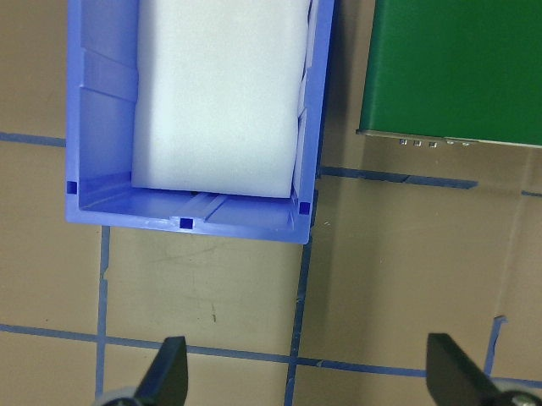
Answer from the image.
[INFO] direct distance pixel (312, 51)–pixel (378, 376) (cm): 39.6
[INFO] pixel (312, 51) depth (cm): 30.9
[INFO] pixel (66, 228) or pixel (467, 52) farther away: pixel (66, 228)
[INFO] sensor-to-pixel (201, 299) distance (cm): 48.1
[INFO] d(pixel (66, 228), pixel (47, 110)) (cm): 14.0
[INFO] pixel (103, 124) distance to camera (cm): 36.2
[INFO] pixel (378, 376) range from camera (cm): 49.0
